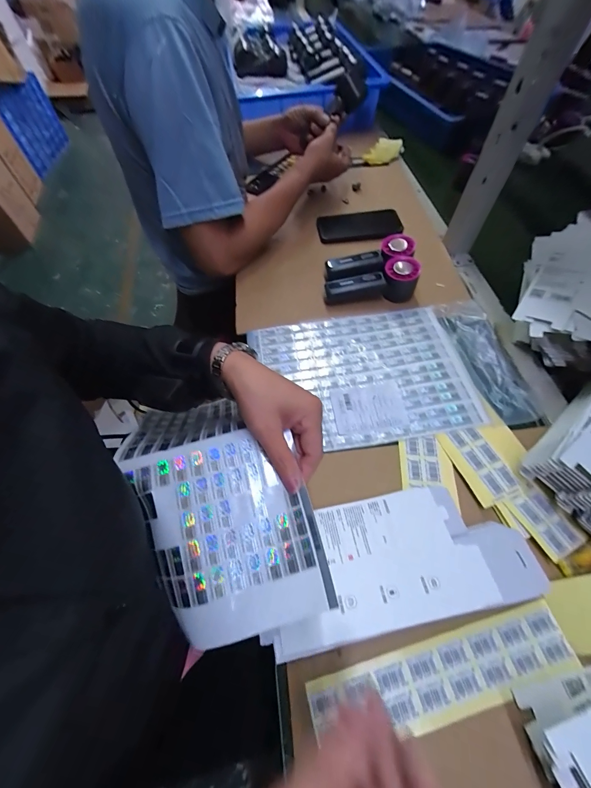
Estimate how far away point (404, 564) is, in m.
0.322
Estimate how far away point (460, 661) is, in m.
0.290
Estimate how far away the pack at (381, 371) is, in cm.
47.1
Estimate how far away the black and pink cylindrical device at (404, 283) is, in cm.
52.4
